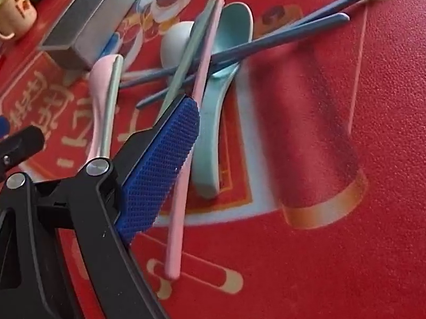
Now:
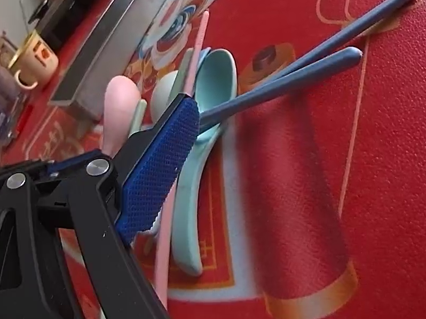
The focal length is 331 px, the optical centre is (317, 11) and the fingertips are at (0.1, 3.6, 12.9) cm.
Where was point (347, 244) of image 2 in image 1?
[356, 154]
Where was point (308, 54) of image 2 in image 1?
[314, 13]
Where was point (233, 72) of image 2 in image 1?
[250, 20]
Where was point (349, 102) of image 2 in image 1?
[352, 49]
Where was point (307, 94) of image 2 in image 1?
[314, 42]
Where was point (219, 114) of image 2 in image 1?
[237, 54]
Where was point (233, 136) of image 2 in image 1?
[246, 77]
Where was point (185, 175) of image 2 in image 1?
[208, 103]
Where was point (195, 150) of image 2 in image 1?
[215, 84]
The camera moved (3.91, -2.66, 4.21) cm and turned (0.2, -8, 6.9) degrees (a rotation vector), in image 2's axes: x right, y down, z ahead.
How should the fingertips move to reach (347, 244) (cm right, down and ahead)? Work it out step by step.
In image 1: (356, 154)
Lens distortion: too large to triangulate
Estimated depth ≈ 11.4 cm
Right of the camera ≈ 1.3 cm
Down from the camera ≈ 9.8 cm
Offset = (right, down, depth) - fingertips = (1.3, 9.8, 11.4) - (0.1, 3.6, 12.9) = (1.2, 6.2, -1.5) cm
Between the fingers? no
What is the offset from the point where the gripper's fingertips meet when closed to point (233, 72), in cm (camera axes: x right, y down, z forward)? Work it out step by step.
In image 1: (250, 20)
Lens distortion: small
Corrected for the turn = (250, 20) rotated by (-0.2, 8, -6.9) degrees = (299, 26)
Disparity in x = 299 - 233 = 66 px
Pixels from centre = 299 - 317 = -18 px
Depth = (focal length × move right - pixels from centre × move ahead) / disparity = (331 × 3.91 - (-18) × 4.21) / 66 = (1294.21 - (-75.78)) / 66 = 1369.99 / 66 = 20.8 cm
Right of the camera ≈ -5.5 cm
Down from the camera ≈ 4.0 cm
Offset = (right, down, depth) - fingertips = (-5.5, 4.0, 20.8) - (0.1, 3.6, 12.9) = (-5.6, 0.4, 7.9) cm
Between the fingers? no
